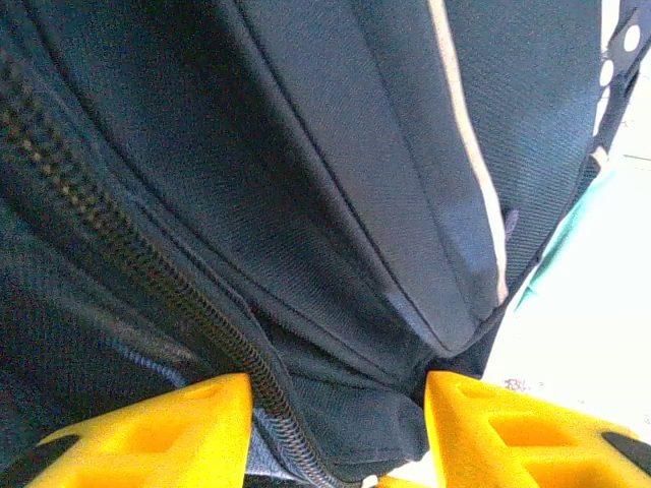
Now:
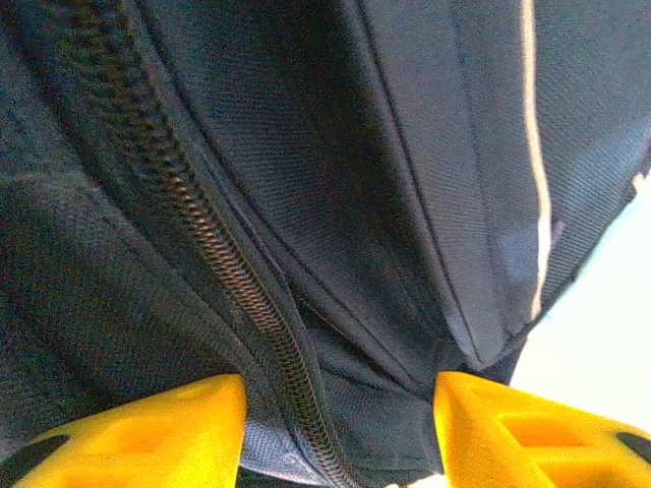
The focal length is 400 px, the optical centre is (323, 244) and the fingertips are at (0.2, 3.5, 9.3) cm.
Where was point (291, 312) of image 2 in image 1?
[251, 329]
